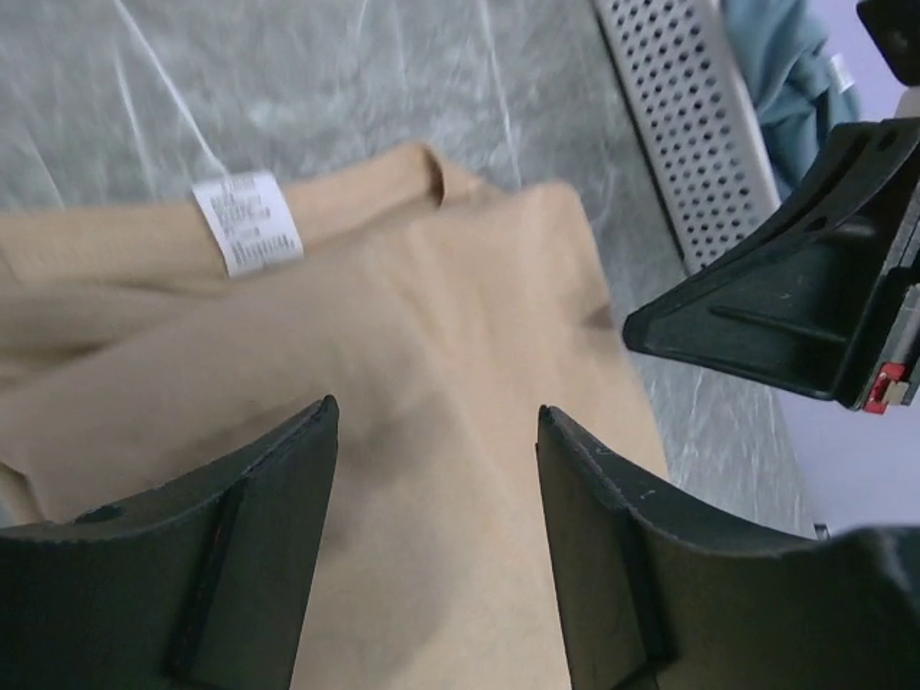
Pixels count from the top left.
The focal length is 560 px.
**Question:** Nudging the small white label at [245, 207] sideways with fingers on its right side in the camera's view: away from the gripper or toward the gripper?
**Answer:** away from the gripper

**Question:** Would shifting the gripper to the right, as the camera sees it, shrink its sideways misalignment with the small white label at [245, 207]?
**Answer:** no

